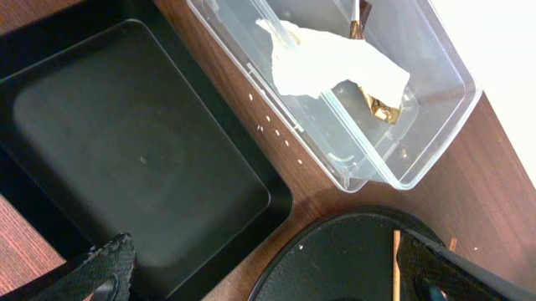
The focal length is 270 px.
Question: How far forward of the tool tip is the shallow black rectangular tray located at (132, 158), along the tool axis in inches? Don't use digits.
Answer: Seven inches

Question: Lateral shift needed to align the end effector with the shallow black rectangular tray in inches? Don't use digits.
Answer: Left: five inches

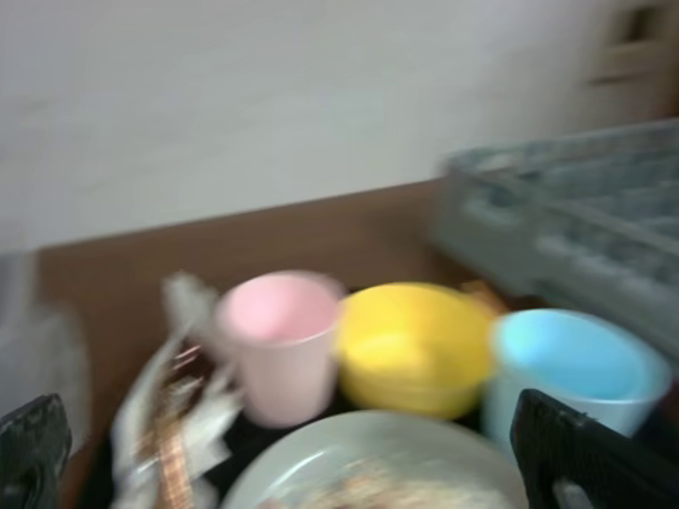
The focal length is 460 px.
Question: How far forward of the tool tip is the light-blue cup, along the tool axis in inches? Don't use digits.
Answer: Six inches

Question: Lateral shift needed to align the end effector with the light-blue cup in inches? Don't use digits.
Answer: Right: seven inches

